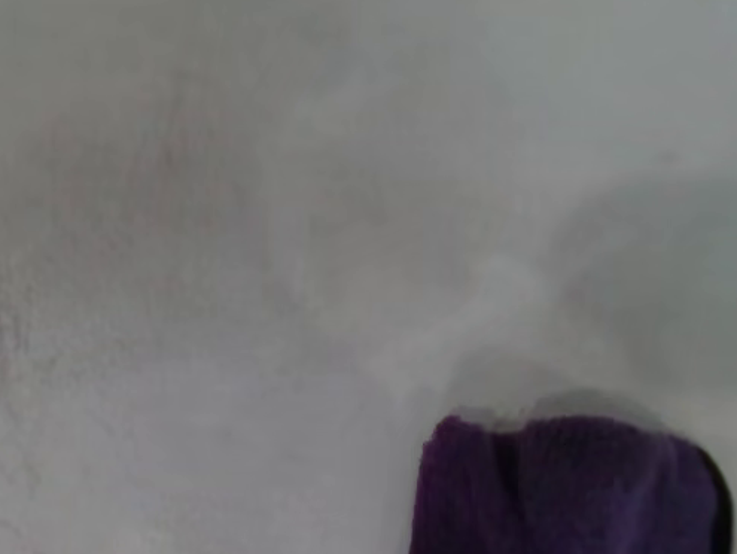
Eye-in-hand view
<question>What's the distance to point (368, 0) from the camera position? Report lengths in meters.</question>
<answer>0.24 m.</answer>
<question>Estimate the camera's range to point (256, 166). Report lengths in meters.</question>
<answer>0.23 m.</answer>
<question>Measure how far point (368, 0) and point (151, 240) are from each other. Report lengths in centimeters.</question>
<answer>9 cm.</answer>
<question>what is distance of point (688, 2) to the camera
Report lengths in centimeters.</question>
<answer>26 cm.</answer>
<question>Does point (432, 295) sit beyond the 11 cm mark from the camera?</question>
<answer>Yes.</answer>
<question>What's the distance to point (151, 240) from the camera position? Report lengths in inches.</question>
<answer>9 in.</answer>
